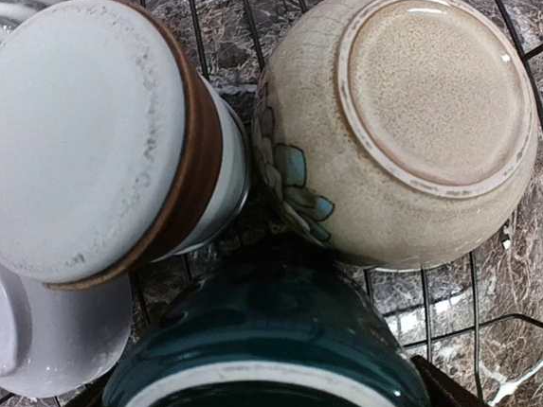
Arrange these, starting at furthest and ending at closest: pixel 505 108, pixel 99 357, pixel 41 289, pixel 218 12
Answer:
pixel 218 12 > pixel 99 357 > pixel 41 289 > pixel 505 108

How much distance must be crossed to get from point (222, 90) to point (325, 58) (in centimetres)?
9.7

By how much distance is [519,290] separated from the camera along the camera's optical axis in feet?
0.500

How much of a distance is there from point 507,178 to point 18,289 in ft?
0.519

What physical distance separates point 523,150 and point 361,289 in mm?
107

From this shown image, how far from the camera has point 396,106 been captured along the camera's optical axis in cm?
7.2

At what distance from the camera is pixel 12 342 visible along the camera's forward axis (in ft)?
0.284

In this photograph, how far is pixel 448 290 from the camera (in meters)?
0.155

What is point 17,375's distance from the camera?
0.299 feet

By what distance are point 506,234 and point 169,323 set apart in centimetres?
18.1

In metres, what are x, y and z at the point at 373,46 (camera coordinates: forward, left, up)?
(0.072, -0.026, 0.039)

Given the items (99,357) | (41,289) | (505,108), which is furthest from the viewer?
(99,357)

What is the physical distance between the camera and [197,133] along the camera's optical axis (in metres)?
0.060

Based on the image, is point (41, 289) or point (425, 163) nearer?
point (425, 163)

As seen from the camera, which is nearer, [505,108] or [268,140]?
[505,108]

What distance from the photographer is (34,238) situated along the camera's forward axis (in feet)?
0.177

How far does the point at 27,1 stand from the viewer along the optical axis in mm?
76

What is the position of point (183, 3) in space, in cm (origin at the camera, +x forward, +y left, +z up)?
(16.3, 5.1, 11.9)

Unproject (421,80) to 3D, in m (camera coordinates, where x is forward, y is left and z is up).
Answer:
(0.072, -0.037, 0.031)

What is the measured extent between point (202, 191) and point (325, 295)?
0.131 feet

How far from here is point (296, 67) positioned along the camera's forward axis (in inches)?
3.26

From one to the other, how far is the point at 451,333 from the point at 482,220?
113 mm
